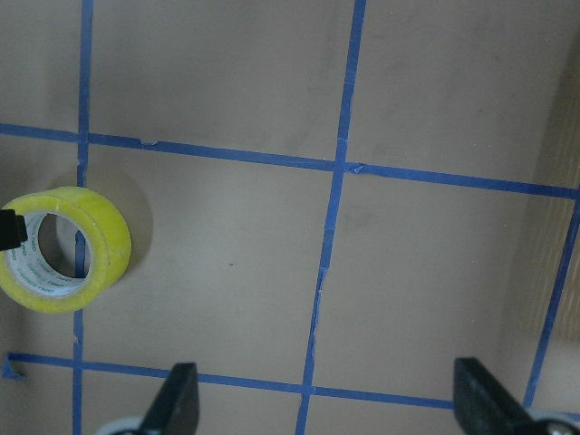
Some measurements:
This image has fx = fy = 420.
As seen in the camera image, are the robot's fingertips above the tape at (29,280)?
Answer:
No.
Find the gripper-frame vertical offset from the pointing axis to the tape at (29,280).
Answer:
Shift 2.4 cm down.
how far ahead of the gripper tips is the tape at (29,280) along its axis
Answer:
It's 22.6 cm.
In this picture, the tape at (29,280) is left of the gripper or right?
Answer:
It's left for the tape at (29,280).
